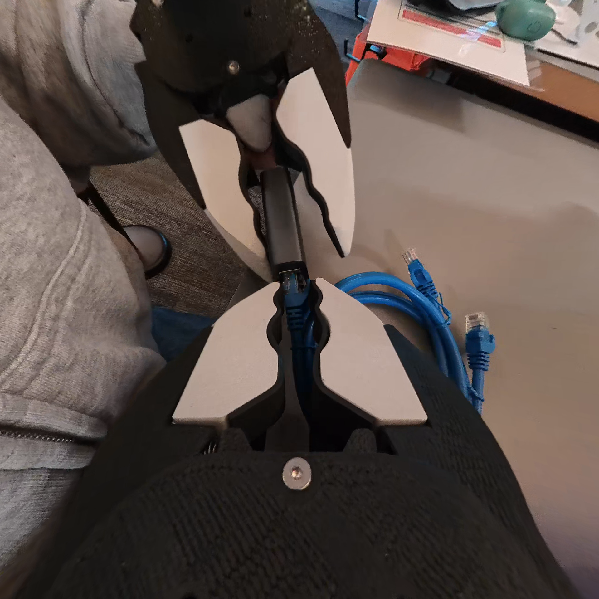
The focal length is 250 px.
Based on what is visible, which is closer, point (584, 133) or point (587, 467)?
point (587, 467)

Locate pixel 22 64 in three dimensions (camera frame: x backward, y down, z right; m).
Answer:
(-0.166, -0.155, -0.183)

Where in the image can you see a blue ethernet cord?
(296,311)

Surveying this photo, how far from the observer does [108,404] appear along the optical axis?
122 millimetres

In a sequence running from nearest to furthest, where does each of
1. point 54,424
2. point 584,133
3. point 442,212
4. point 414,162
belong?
point 54,424 → point 442,212 → point 414,162 → point 584,133

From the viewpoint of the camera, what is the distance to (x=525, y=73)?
0.274 meters

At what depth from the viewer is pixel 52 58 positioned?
168 millimetres

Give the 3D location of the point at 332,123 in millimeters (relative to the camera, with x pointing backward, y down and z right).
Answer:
(-127, -89, 17)

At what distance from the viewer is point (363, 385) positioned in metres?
0.072

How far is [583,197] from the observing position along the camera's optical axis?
0.927 feet

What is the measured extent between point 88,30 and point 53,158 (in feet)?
0.289

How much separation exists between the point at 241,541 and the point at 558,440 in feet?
0.725

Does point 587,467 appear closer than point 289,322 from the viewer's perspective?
No

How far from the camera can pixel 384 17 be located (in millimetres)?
283

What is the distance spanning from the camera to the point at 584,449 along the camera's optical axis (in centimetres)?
16.3

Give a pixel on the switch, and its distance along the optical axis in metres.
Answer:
[282,214], 0.138 metres

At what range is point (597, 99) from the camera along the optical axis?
1.013ft

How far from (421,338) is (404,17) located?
1.210 feet

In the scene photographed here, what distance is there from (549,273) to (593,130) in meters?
0.313
